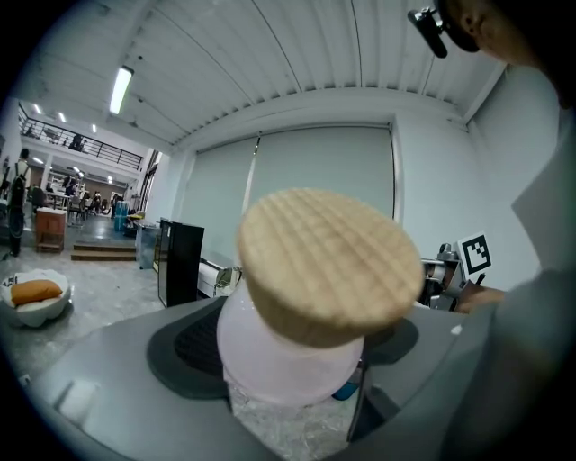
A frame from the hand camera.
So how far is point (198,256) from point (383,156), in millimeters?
2429 mm
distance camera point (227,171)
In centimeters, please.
203.4 cm
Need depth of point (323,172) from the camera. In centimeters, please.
142.5 cm
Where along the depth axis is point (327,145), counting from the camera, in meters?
1.427 m
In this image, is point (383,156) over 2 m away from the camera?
no
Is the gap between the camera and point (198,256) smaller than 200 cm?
yes
